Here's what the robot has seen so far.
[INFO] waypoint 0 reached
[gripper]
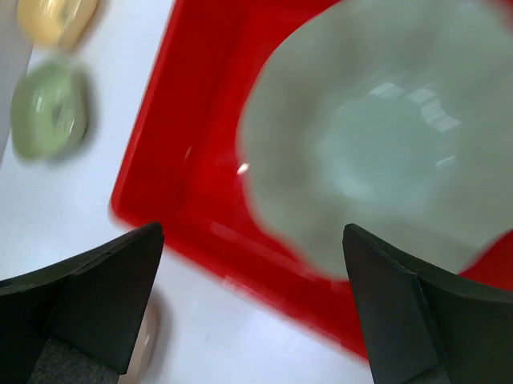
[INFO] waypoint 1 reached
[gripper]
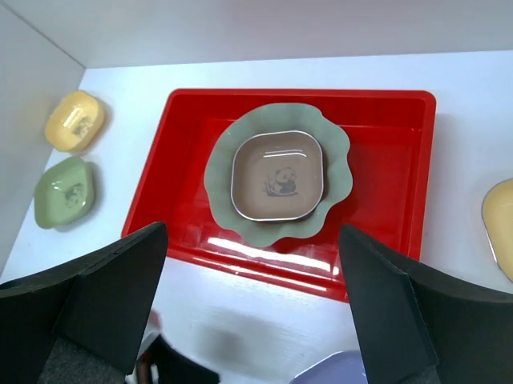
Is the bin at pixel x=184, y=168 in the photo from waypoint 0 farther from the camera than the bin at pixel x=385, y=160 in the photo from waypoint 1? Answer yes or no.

no

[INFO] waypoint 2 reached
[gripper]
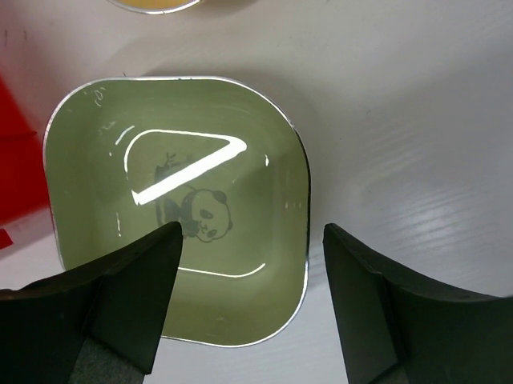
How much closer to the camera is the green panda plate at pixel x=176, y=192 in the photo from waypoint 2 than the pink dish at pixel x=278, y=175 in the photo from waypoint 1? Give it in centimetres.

32.1

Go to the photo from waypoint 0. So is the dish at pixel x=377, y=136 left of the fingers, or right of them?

right

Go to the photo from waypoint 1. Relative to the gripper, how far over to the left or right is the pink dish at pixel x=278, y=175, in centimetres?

right 2.8

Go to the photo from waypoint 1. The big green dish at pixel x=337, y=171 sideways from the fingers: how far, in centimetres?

right 10.8

